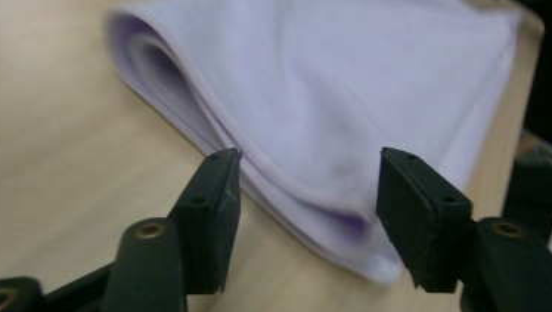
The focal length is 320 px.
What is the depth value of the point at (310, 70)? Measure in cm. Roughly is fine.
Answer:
20 centimeters
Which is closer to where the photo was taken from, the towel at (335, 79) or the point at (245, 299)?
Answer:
the point at (245, 299)
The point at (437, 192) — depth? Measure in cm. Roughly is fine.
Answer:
7 centimeters
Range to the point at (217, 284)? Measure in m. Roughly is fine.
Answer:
0.07 meters
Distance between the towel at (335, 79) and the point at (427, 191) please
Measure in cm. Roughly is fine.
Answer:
13 centimeters
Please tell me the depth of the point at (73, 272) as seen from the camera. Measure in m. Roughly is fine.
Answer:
0.12 meters
